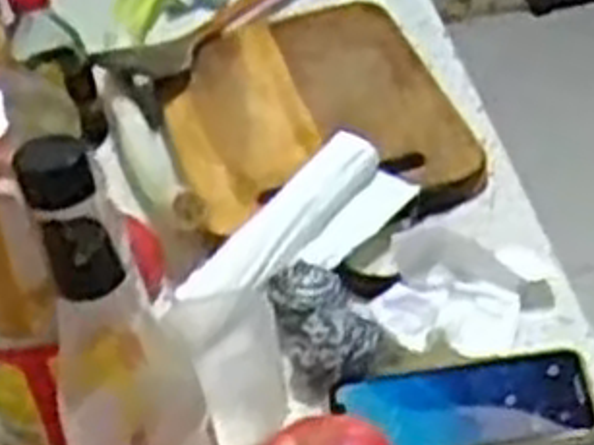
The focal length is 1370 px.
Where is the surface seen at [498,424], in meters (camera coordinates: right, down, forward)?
(0.111, 0.112, 0.750)

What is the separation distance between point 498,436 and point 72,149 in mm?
290

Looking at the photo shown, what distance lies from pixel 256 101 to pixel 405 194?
0.20 meters

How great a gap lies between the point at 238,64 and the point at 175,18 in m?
0.13

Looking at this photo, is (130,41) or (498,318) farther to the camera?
(130,41)

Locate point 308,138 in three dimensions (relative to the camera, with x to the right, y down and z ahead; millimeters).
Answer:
(9, -61, 1018)

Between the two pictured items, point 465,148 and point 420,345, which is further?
point 465,148

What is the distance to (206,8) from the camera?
1245mm

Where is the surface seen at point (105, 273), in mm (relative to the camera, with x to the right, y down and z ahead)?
(-86, 24, 641)

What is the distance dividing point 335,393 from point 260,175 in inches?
9.12

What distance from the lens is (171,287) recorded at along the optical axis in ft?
2.95

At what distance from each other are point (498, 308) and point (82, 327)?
0.27 meters

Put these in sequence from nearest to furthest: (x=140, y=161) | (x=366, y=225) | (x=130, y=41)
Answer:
(x=366, y=225)
(x=140, y=161)
(x=130, y=41)

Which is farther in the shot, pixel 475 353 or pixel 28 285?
pixel 475 353

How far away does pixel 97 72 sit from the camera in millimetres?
1103

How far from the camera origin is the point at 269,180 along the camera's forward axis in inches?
37.87

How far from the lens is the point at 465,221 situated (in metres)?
0.91

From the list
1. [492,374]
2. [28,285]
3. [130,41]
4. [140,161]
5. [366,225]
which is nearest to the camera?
[28,285]

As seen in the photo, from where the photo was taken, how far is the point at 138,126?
1.08 metres

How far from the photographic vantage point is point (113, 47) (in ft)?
3.88

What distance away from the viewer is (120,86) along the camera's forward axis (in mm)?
1110

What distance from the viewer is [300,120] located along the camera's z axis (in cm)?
105.3

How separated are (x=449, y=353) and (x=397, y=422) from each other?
6.5 centimetres
